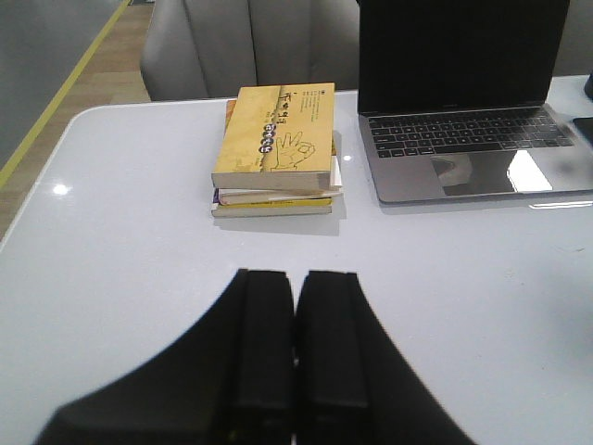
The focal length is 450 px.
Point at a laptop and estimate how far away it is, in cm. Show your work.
Position in the image: (458, 120)
Edges: (358, 103), (547, 91)
Span in the image = √((547 − 358)² + (103 − 91)²) = 189 px
Real span ≈ 29.7 cm
Distance from the camera = focal length × real span ÷ span in the image = 450 × 29.7 ÷ 189 = 70.7 cm
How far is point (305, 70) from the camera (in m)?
1.07
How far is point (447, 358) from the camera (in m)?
0.43
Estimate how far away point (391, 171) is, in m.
0.62
